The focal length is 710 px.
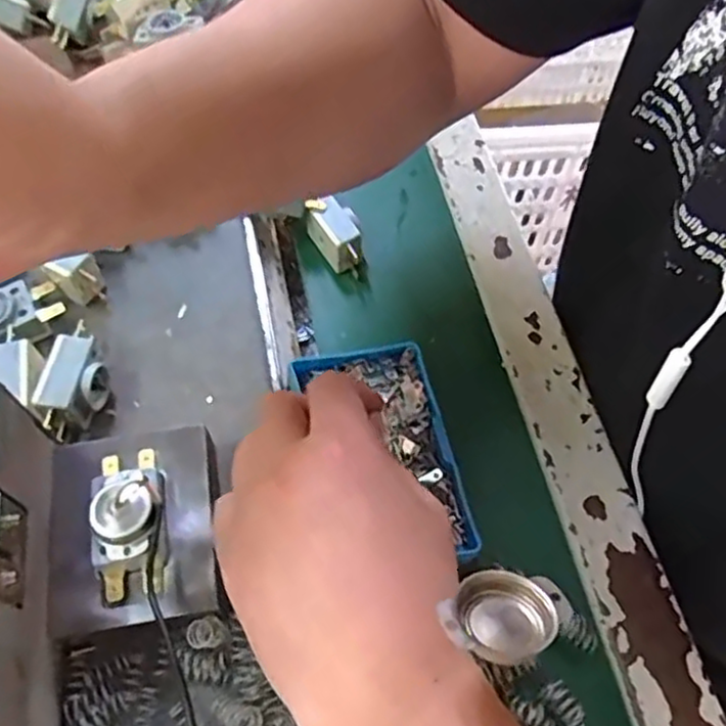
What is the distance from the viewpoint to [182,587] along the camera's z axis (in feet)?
0.919

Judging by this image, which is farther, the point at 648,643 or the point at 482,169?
the point at 482,169

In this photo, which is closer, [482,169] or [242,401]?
[242,401]

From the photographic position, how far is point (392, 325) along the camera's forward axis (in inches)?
16.03

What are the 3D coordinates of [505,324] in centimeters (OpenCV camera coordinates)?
(8.2, -2.2, 40.5)

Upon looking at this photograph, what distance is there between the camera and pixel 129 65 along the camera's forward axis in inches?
7.26

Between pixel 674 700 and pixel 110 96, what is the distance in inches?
12.72

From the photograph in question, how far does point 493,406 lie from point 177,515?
176mm

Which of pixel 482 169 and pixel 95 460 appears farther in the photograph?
pixel 482 169

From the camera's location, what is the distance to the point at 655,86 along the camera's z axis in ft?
0.974

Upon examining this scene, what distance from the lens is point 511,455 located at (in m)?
0.369

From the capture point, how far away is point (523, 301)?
0.412m

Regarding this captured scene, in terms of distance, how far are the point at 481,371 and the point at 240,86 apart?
225 mm

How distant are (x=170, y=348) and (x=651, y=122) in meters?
0.251

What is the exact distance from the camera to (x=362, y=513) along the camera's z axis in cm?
23.0

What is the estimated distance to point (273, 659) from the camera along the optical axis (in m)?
0.225

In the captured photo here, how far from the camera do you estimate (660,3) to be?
266mm

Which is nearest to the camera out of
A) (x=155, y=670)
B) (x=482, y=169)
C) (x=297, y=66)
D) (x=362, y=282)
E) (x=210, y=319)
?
(x=297, y=66)

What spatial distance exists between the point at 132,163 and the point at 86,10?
30.2 cm

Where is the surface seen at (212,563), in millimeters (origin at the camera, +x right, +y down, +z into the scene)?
(-60, 81, 283)

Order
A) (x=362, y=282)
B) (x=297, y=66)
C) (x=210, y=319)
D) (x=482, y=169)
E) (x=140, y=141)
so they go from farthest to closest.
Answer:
1. (x=482, y=169)
2. (x=362, y=282)
3. (x=210, y=319)
4. (x=297, y=66)
5. (x=140, y=141)

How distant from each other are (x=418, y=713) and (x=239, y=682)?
0.106 m

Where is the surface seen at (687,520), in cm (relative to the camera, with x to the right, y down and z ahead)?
(14.9, 7.3, 32.5)
